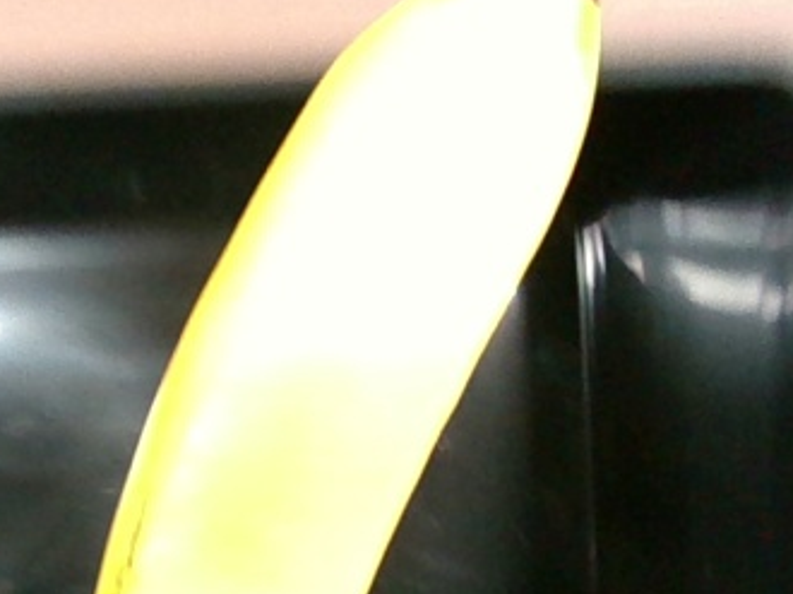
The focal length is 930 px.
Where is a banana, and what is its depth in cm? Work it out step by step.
Pixel: (366, 275)
Edge pixels: (158, 389), (413, 483)
Apparent span = √((413 − 158)² + (483 − 389)²) = 272 px
Actual span ≈ 3.3 cm
Distance from the camera = focal length × actual span ÷ apparent span = 930 × 3.3 ÷ 272 = 11.3 cm
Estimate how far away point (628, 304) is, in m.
0.234
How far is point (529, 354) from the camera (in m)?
0.254
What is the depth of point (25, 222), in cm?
25.1
